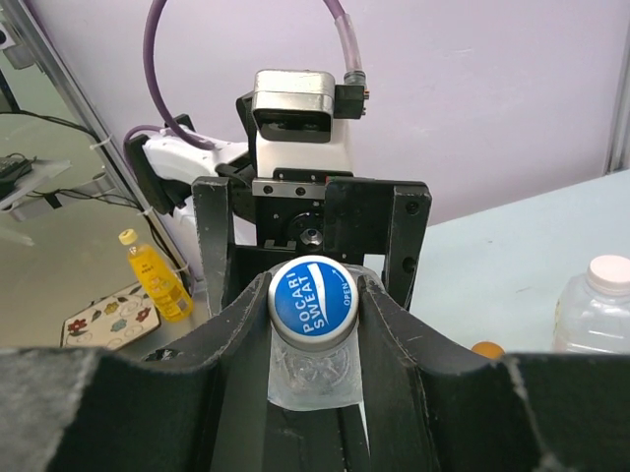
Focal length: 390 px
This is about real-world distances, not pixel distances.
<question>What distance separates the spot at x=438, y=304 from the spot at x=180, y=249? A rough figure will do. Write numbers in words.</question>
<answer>Fifty-seven centimetres.</answer>
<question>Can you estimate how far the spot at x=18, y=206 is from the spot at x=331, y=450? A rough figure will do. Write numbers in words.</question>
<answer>Seventy-two centimetres.</answer>
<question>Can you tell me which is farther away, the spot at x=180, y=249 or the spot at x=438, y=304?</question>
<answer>The spot at x=180, y=249.</answer>
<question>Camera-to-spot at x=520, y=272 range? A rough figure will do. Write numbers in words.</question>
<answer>Sixty-eight centimetres.</answer>
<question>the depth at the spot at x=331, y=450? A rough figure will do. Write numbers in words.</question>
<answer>Fifty-two centimetres.</answer>
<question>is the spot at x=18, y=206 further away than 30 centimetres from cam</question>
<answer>Yes.</answer>
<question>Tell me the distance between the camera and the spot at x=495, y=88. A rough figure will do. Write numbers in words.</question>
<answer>Seventy-six centimetres.</answer>
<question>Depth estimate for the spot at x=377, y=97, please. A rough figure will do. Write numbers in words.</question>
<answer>Seventy-four centimetres.</answer>
